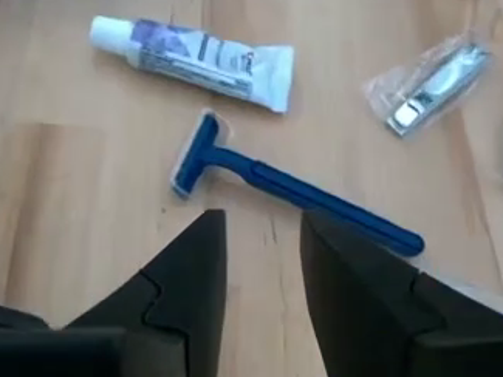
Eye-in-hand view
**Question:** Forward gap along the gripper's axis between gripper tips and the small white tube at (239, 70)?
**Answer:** 14.9 centimeters.

